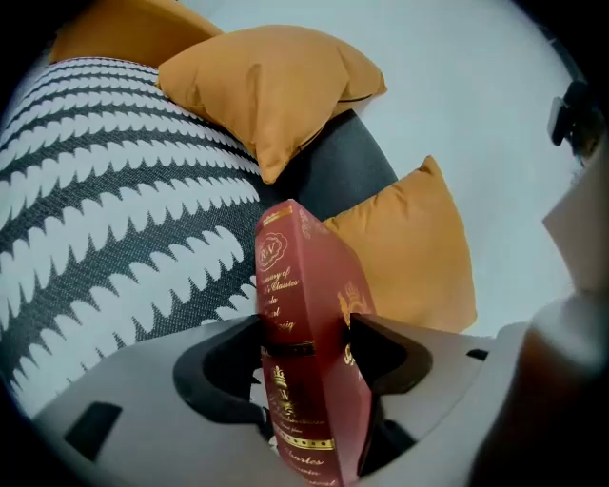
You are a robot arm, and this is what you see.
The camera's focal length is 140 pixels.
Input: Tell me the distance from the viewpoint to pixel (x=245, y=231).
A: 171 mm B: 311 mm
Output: A
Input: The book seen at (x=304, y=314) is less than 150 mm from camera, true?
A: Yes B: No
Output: A
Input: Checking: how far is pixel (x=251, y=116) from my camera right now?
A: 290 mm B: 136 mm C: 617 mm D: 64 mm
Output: B
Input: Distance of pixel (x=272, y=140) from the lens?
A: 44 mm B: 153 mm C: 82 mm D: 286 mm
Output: B
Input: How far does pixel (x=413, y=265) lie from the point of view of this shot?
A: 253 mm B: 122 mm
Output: A
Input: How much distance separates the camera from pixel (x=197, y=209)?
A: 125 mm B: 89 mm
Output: A
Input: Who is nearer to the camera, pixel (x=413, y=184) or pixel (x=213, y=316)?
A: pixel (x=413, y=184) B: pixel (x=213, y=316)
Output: B
